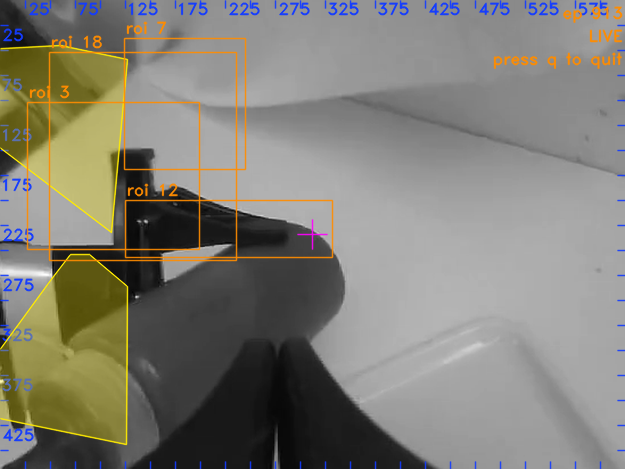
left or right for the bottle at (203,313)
left
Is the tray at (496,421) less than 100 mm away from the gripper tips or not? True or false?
false
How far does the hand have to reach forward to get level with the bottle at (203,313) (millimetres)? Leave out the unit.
111
